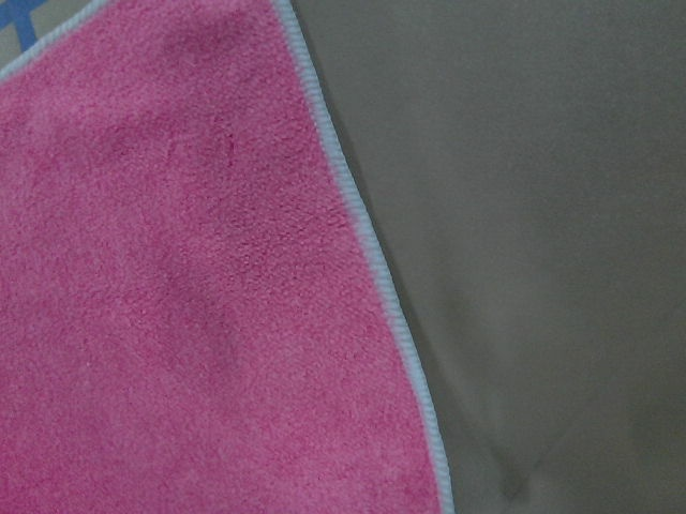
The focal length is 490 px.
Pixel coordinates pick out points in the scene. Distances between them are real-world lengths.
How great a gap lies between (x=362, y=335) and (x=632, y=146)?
0.104 metres

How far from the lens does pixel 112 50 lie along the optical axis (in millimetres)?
200

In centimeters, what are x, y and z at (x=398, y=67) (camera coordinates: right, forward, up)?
(1.8, 16.5, 6.3)

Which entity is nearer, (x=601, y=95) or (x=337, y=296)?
(x=601, y=95)

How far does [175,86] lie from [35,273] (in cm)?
11.2

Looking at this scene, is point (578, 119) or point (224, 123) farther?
point (224, 123)

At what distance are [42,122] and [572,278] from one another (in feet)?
0.731

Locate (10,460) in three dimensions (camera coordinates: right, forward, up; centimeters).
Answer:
(-16.7, 24.7, -10.3)

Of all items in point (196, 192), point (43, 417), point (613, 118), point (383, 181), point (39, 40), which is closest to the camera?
point (613, 118)

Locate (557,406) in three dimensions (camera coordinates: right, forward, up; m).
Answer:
(0.069, 0.160, -0.049)

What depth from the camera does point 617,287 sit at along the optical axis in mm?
150

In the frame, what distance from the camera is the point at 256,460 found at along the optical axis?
0.643 ft

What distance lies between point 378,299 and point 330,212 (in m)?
0.035

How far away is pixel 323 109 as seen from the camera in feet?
0.570

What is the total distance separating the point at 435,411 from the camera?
17.3cm

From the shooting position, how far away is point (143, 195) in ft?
0.665

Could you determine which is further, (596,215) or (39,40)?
(39,40)

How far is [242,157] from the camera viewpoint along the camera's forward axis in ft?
0.607

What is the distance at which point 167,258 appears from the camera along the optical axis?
20.1cm

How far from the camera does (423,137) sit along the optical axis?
0.540 ft

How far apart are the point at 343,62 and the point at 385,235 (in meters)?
0.061

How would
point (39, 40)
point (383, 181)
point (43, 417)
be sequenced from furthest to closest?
point (43, 417) → point (39, 40) → point (383, 181)

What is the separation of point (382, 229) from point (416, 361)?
4.7 cm
